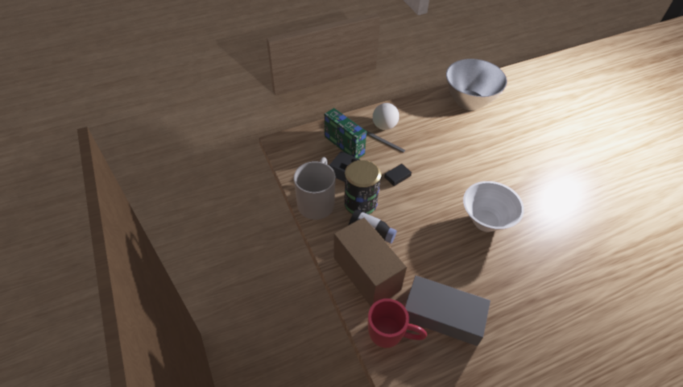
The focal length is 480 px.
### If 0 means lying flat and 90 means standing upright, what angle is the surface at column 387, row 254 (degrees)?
0°

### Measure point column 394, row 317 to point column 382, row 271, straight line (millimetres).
98 mm

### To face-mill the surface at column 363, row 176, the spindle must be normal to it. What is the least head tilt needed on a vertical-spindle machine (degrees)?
0°

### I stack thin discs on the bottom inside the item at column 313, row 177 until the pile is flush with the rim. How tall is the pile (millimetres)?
92 mm

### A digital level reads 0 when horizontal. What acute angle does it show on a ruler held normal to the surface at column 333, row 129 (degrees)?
0°

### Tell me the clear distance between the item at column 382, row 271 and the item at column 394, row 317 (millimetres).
15 mm

